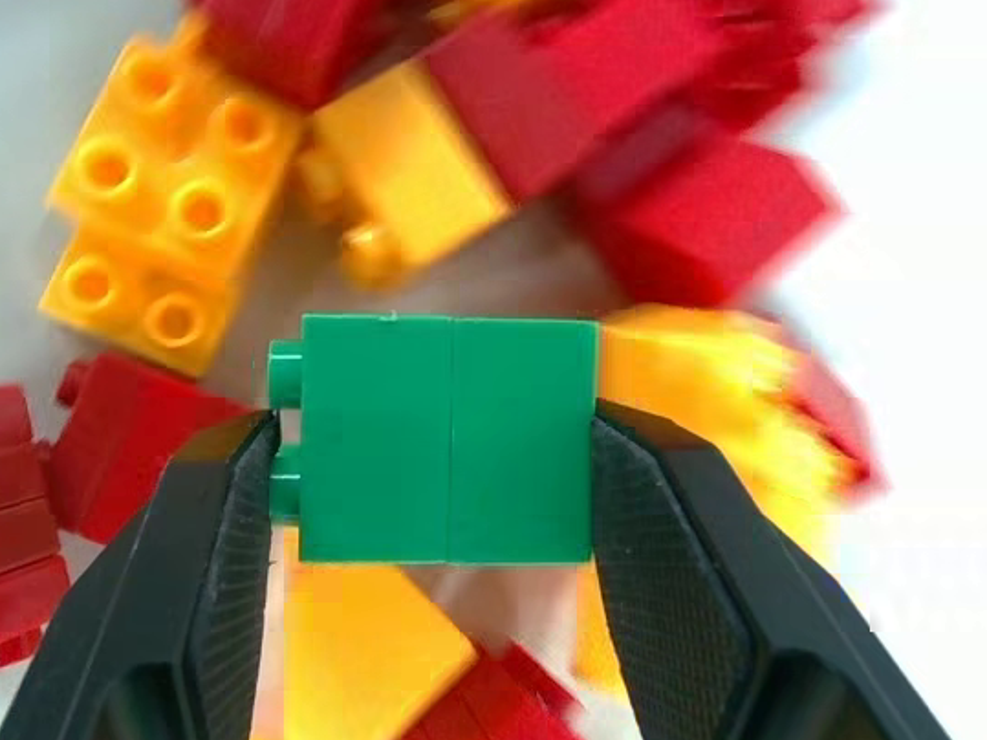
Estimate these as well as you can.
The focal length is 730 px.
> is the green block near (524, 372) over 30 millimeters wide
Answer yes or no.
No.
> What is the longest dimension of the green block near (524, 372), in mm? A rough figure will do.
Around 31 millimeters.
